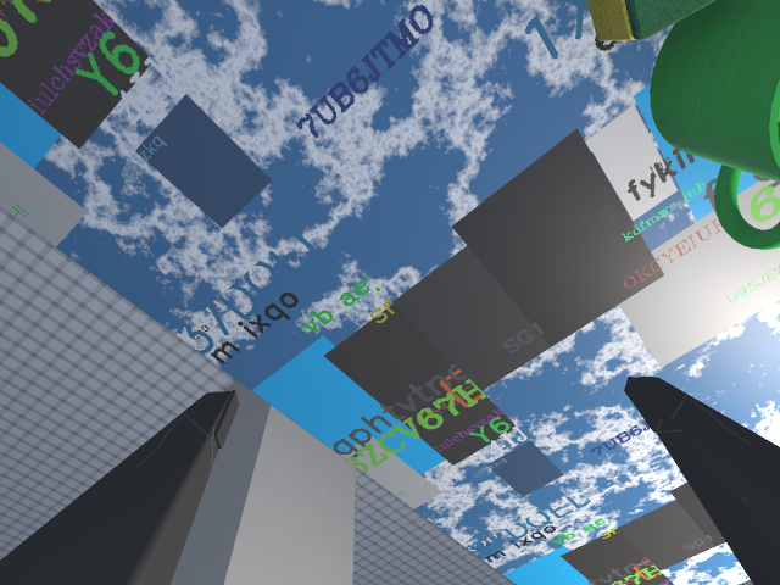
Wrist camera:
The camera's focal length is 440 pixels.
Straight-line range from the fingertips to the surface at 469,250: 0.172 meters.
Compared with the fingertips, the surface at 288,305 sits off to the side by 0.073 meters to the left.
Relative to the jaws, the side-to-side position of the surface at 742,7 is 0.137 meters to the right.
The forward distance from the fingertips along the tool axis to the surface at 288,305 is 0.160 meters.
